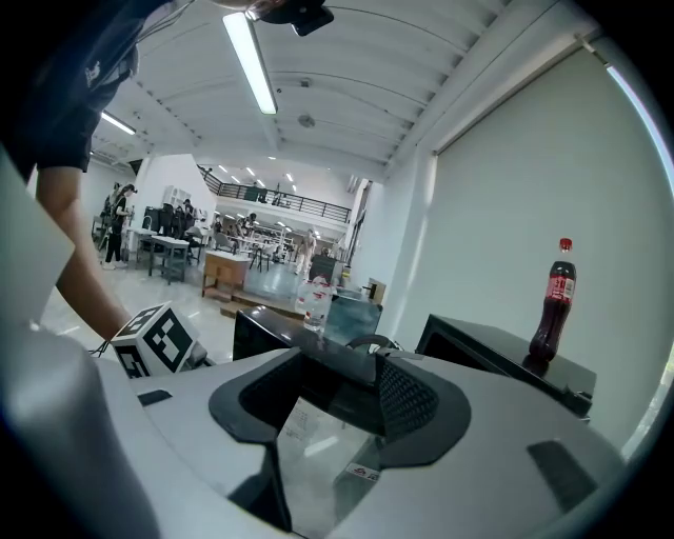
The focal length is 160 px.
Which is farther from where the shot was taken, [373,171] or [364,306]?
[373,171]

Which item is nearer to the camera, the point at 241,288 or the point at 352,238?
the point at 241,288

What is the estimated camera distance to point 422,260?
1346mm

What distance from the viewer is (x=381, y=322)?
1.472 m

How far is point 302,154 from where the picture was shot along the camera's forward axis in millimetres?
2275

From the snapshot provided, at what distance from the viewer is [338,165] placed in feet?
7.678

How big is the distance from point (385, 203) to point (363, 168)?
2.556 feet

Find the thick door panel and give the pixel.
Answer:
(259,327)

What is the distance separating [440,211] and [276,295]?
247.1cm

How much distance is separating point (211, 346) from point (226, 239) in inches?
98.64

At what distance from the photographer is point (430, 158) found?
53.16 inches

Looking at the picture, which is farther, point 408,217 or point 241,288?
point 241,288

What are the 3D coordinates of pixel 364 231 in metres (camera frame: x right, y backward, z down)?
(0.568, -3.296, -0.897)

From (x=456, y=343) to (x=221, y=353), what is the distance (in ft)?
5.682

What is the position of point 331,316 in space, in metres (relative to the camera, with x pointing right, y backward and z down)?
(-0.064, -1.424, 0.395)

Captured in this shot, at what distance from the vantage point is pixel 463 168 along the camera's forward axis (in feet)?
3.023

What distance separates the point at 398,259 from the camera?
142.7 centimetres

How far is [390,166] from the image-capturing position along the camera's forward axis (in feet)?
6.889
